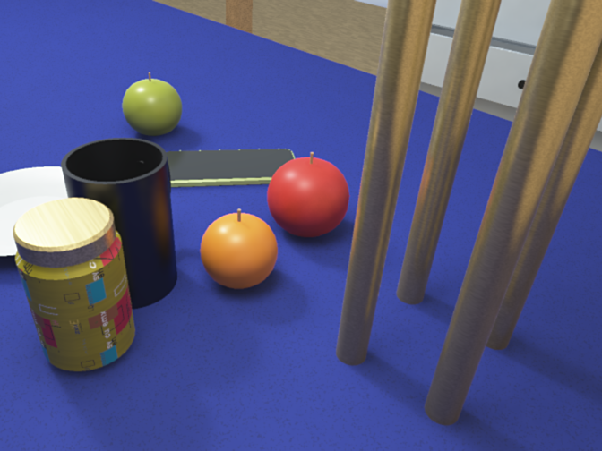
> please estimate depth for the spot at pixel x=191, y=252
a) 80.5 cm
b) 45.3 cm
b)
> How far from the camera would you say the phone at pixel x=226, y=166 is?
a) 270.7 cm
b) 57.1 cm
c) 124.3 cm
b)
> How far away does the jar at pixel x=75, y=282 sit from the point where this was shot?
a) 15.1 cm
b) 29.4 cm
b)
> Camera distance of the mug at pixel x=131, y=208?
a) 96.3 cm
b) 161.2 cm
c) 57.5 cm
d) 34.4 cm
d)
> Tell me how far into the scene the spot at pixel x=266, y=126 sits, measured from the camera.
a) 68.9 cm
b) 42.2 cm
a)
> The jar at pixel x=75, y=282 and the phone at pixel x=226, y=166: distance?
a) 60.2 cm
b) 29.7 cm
b)
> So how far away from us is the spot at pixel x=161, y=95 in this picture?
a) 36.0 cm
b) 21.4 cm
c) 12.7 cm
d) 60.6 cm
d)
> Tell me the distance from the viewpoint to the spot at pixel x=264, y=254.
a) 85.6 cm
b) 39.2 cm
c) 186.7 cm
b)
